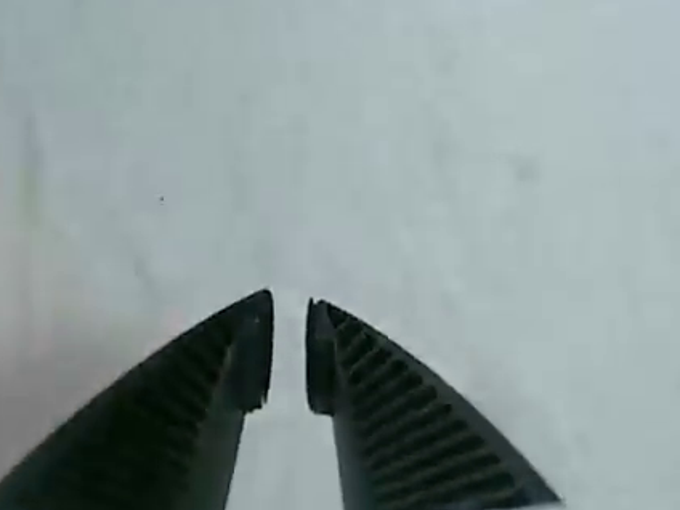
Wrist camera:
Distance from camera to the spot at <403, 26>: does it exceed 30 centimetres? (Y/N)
N
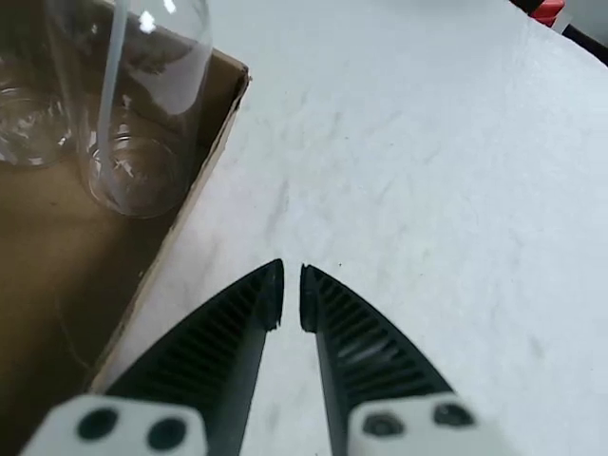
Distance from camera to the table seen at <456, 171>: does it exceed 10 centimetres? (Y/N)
Y
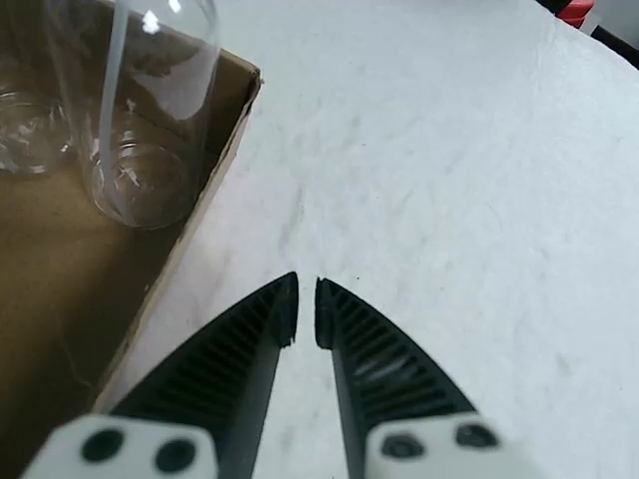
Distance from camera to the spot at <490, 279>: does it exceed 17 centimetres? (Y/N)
Y
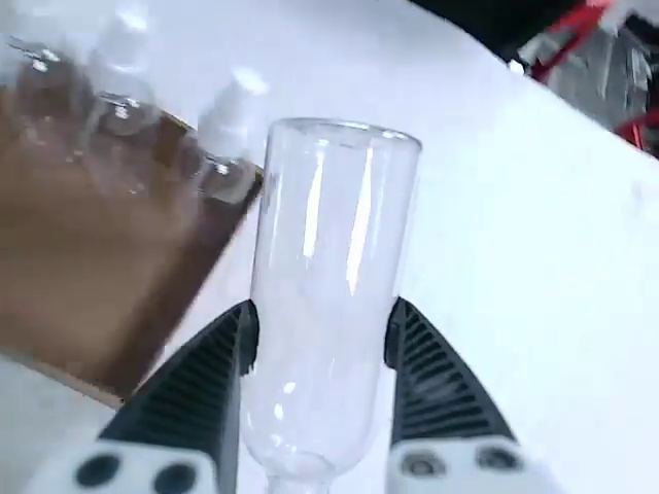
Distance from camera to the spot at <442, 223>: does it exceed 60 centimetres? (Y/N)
N
